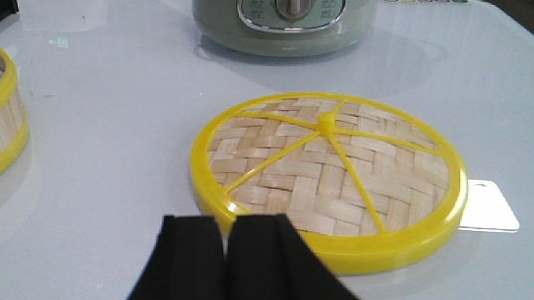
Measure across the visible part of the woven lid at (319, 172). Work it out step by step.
True size ≈ 21.0 cm
Endpoints: (204, 130), (458, 224)
Size in pixels = √((458 − 204)² + (224 − 130)²) = 271 px
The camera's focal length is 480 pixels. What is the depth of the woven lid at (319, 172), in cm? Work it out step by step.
Depth = focal length × true size / size in pixels = 480 × 21.0 / 271 = 37.2 cm
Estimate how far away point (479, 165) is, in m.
0.422
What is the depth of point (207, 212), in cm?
35.8
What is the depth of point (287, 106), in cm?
45.1
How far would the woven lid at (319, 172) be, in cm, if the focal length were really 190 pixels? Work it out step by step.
Depth = focal length × true size / size in pixels = 190 × 21.0 / 271 = 14.7 cm
